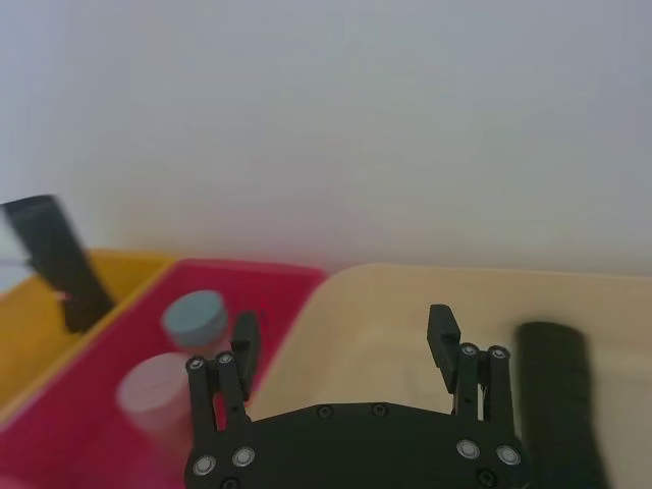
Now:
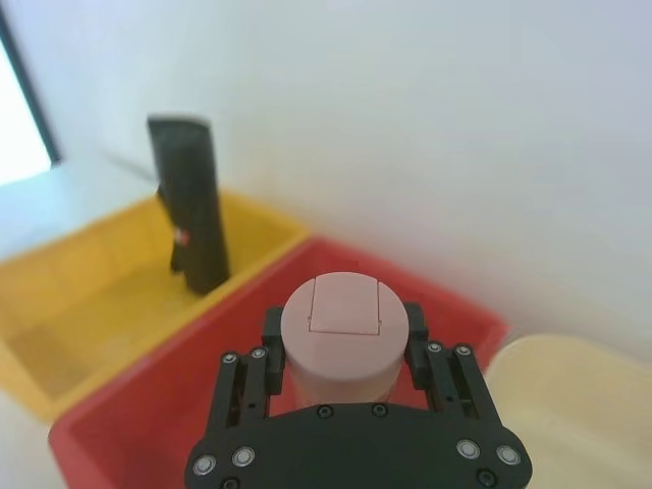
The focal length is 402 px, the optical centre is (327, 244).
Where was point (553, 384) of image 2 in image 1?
[378, 302]
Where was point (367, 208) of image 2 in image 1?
[217, 223]
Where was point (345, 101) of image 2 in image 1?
[165, 145]
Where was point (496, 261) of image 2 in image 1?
[318, 228]
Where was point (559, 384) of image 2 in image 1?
[382, 300]
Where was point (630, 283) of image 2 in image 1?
[399, 210]
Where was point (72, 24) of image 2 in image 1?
out of view
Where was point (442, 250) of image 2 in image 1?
[281, 235]
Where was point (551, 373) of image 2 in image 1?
[372, 293]
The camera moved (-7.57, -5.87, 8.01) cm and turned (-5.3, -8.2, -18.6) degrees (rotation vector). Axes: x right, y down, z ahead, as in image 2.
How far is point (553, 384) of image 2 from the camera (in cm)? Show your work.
In image 1: (378, 302)
Lens distortion: small
Without the rotation = (378, 302) rotated by (5.3, 8.2, 18.6) degrees = (420, 289)
Disparity in x = 420 - 553 = -133 px
Pixels from centre = 420 - 327 = 93 px
Depth = (focal length * move right - pixels from centre * move ahead) / disparity = (402 * (-7.57) - 93 * 8.01) / (-133) = (-3043.14 - 744.93) / (-133) = -3788.07 / (-133) = 28.5 cm
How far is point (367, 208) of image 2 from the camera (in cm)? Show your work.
In image 1: (217, 223)
Lens distortion: small
Without the rotation = (217, 223) rotated by (5.3, 8.2, 18.6) degrees = (293, 163)
Disparity in x = 293 - 367 = -74 px
Pixels from centre = 293 - 327 = -34 px
Depth = (focal length * move right - pixels from centre * move ahead) / disparity = (402 * (-7.57) - (-34) * 8.01) / (-74) = (-3043.14 - (-272.34)) / (-74) = -2770.8 / (-74) = 37.4 cm
